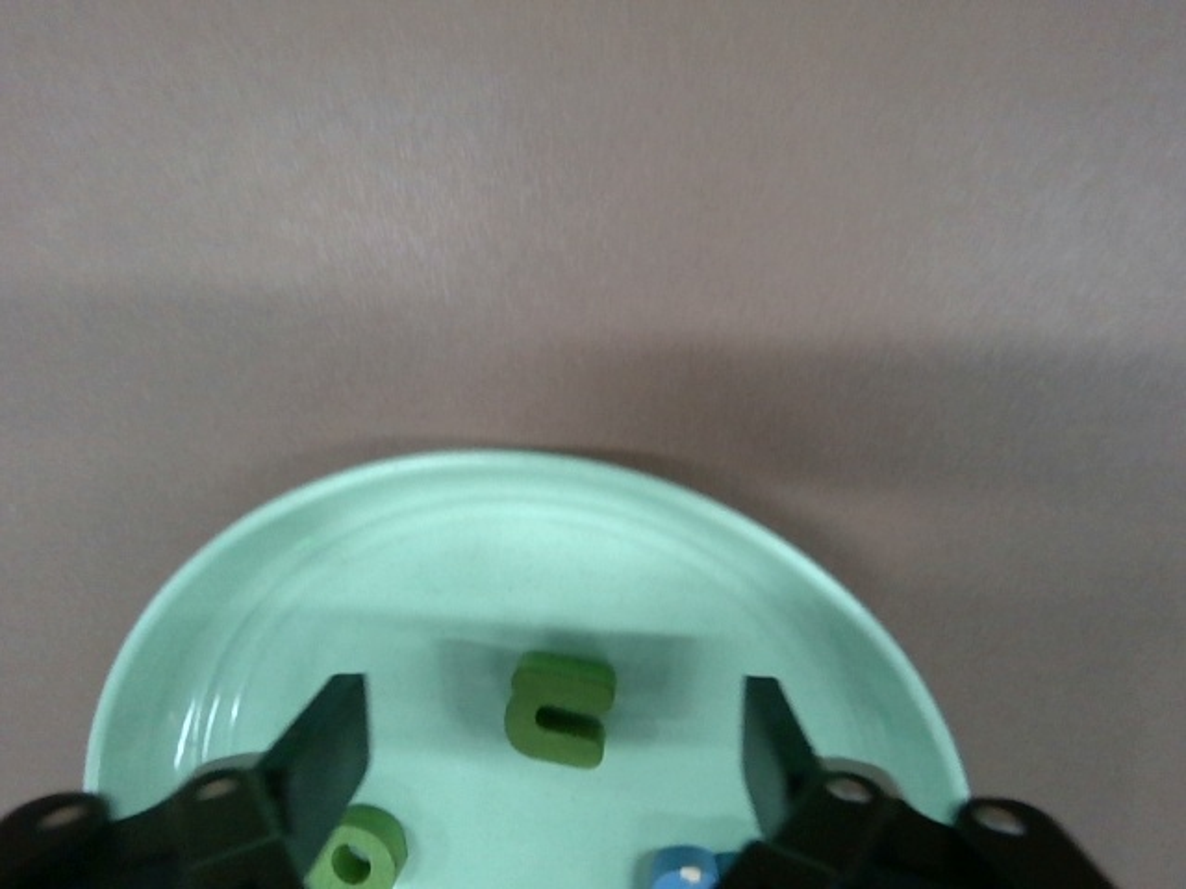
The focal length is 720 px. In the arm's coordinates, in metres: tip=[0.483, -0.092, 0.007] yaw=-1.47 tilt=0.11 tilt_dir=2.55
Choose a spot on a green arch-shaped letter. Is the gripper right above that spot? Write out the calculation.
Green arch-shaped letter: pixel (560, 706)
Spot straight below the gripper: (553, 723)
Error right in the picture ≈ 0.001 m
Error up in the picture ≈ 0.004 m
Picture right, in the arm's axes = (cos(yaw), sin(yaw)) = (cos(-1.47), sin(-1.47)) = (0.101, -0.995)
Picture up, in the arm's axes = (-sin(yaw), cos(yaw)) = (0.995, 0.101)
Move = error right · picture right + error up · picture up = 0.001 · (0.101, -0.995) + 0.004 · (0.995, 0.101) = (0.004, -0.001) m
New position = tip + move = (0.483, -0.092) + (0.004, -0.001) = (0.487, -0.093) m
Distance to move = √(0.004² + (-0.001)²) = 0.004 m
Lined up (within 0.02 m)? 0.004 < 0.02, so yes
